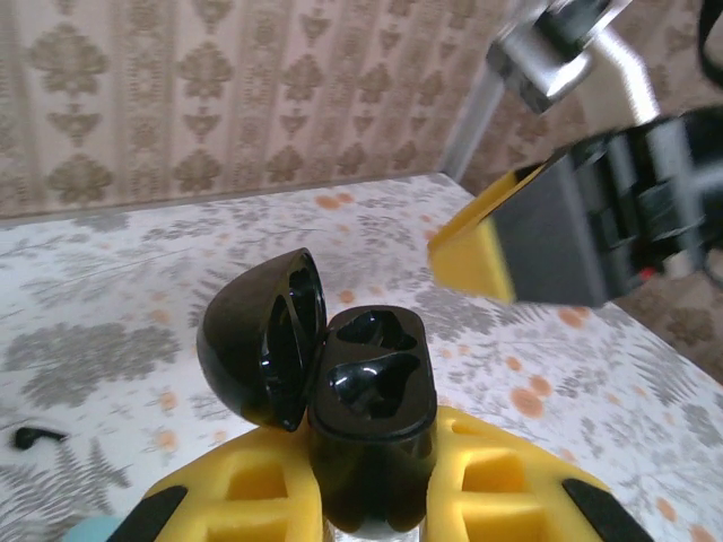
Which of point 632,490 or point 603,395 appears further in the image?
point 603,395

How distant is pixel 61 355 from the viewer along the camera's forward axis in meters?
0.37

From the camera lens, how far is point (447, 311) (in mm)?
581

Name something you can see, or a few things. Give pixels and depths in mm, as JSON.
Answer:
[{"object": "charging case", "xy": [372, 390], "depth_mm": 81}]

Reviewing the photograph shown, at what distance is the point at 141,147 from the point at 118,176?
48mm

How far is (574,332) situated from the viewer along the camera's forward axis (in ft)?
2.08

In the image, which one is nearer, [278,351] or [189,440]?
[278,351]

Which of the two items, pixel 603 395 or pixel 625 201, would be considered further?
pixel 603 395

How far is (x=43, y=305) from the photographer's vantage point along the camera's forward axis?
40.2cm

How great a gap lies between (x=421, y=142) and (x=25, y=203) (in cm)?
66.0

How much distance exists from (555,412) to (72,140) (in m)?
0.62

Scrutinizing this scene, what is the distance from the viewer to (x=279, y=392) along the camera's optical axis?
2.64 inches

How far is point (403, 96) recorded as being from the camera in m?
0.77

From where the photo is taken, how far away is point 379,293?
0.56 m

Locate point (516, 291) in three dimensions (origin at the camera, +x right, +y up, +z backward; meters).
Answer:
(0.060, -0.008, -0.174)

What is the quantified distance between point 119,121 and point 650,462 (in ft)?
2.34

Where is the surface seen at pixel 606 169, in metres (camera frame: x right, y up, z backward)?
(0.091, 0.039, -0.165)

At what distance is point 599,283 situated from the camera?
169 millimetres
